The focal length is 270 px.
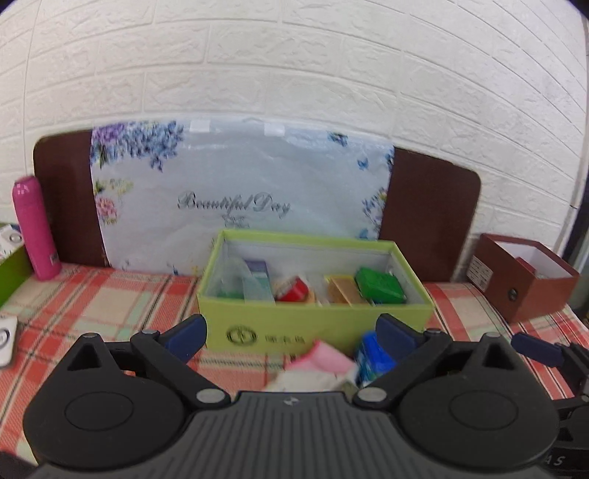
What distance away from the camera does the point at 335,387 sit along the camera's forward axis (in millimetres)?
259

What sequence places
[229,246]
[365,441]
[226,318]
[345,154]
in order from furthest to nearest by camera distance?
[229,246]
[345,154]
[226,318]
[365,441]

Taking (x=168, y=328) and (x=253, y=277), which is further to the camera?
(x=253, y=277)

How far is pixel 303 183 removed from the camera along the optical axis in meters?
0.398

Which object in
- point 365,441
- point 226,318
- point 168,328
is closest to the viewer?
point 365,441

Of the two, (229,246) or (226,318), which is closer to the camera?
(226,318)

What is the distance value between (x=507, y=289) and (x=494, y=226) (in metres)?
0.170

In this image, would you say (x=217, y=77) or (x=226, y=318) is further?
(x=217, y=77)

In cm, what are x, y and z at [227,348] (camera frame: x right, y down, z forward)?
(-7.7, 12.2, 31.3)

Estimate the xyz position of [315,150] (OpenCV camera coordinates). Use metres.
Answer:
(0.036, -0.142, 0.377)

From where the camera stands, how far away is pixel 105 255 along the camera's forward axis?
423mm

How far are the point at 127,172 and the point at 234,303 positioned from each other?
0.899ft

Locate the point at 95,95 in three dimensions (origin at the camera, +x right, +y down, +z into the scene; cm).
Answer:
(-32.0, -25.1, 31.0)

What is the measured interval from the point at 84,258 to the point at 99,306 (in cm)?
14.9

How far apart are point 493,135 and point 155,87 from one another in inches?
24.03

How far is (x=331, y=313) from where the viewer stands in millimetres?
285

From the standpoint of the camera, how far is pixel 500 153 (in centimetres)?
41.5

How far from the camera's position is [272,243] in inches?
16.43

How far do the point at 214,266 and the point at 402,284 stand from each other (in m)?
0.268

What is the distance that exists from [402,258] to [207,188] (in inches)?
12.27

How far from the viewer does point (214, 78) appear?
0.333 meters

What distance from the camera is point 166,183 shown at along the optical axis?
0.376 m

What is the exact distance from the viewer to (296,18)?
11.66 inches
